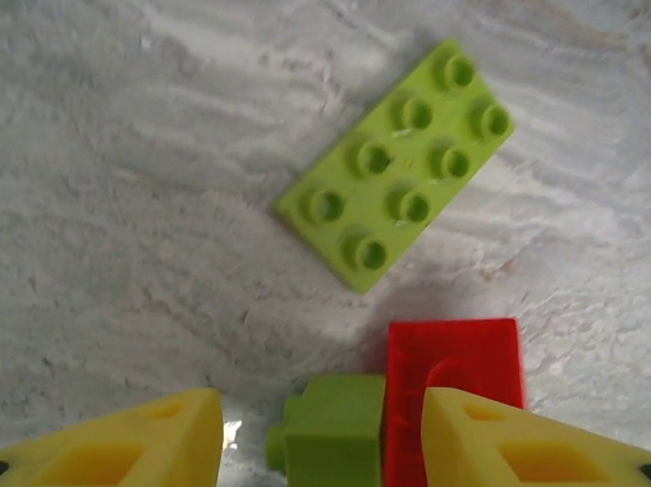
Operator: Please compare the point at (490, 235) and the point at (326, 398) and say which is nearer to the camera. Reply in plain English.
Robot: When the point at (490, 235) and the point at (326, 398) are compared by distance to the camera, the closer is the point at (326, 398).
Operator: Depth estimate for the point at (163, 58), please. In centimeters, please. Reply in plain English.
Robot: The distance between the lens and the point at (163, 58) is 11.3 centimetres.
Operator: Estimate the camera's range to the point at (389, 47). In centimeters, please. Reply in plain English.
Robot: The depth of the point at (389, 47) is 13.2 centimetres.
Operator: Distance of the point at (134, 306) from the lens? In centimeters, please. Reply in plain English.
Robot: The camera sees the point at (134, 306) at a depth of 11.5 centimetres.
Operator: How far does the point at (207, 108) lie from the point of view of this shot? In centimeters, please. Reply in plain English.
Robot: The distance from the camera to the point at (207, 108) is 11.7 centimetres.
